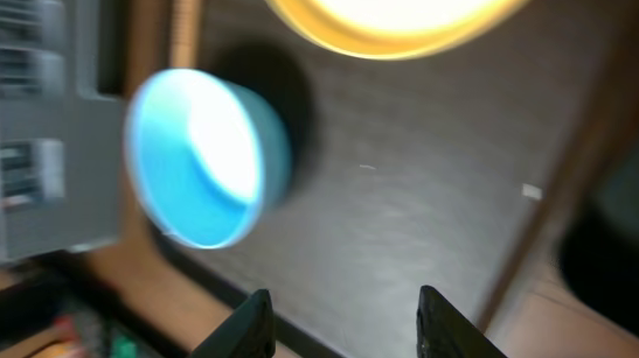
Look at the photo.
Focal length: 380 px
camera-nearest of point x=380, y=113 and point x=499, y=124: point x=499, y=124
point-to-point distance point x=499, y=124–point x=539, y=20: 5.2 cm
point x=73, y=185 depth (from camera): 34.5 cm
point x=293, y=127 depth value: 26.2 cm
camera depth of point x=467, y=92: 20.0 cm
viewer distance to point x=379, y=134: 23.1 cm
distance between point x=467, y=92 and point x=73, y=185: 33.6 cm
